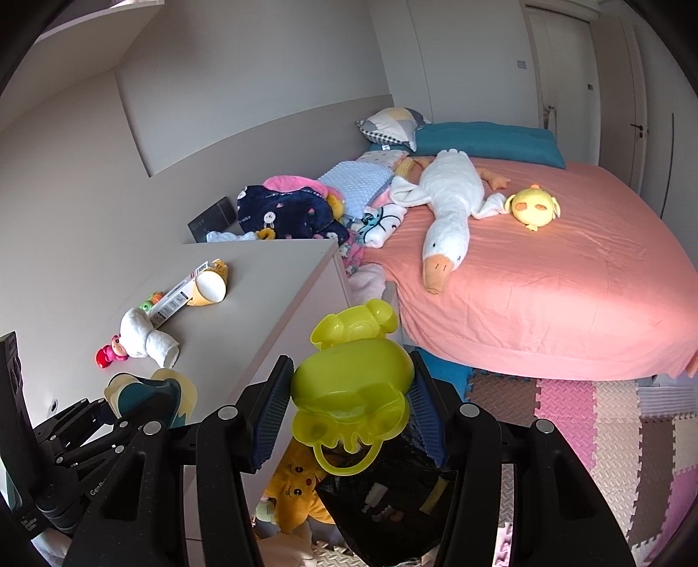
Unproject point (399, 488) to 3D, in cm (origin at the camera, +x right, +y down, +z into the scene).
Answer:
(16.0, 61.8, 67.3)

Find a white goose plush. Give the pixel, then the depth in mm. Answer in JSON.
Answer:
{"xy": [445, 214], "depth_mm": 802}

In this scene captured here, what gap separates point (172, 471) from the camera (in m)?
0.053

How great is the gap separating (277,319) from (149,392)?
0.193 metres

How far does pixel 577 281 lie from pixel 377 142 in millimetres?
1526

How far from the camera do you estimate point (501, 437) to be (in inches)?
2.35

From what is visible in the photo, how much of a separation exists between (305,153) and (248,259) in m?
0.872

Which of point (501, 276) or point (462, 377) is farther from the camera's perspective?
point (462, 377)

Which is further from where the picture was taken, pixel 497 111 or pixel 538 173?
pixel 497 111

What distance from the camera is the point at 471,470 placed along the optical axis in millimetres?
50

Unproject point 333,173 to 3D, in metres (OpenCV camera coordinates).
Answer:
(-0.066, -0.507, 1.056)

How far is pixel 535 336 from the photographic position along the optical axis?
2.305 ft

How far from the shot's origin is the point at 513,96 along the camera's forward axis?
5.655 ft

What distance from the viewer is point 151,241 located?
0.548m

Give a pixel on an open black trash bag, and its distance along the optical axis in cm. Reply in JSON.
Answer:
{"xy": [393, 515], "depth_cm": 60.5}

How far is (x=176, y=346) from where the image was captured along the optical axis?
1.019ft

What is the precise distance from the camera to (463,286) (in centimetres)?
72.8

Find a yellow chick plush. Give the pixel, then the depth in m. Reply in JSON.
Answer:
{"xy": [535, 205], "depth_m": 0.765}

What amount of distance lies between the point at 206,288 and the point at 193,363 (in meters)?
0.123

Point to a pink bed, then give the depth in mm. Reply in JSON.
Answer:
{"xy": [545, 284], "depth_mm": 626}

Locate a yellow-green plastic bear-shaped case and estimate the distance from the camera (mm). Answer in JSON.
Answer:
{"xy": [351, 380], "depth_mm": 101}
